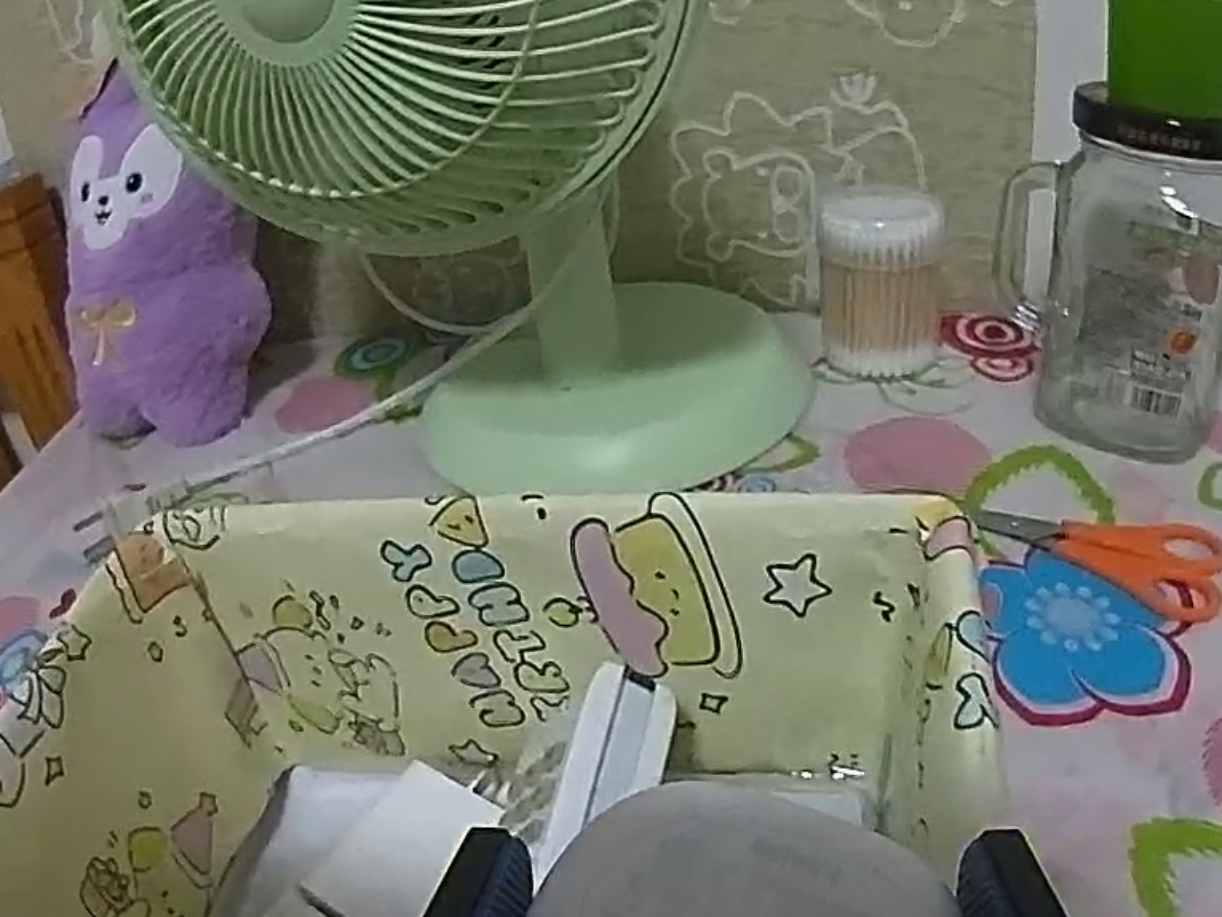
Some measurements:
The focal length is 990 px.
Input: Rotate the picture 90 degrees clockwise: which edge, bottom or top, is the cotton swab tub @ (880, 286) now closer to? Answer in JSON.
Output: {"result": "bottom"}
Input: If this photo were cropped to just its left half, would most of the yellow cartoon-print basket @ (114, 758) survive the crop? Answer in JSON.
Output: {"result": "yes"}
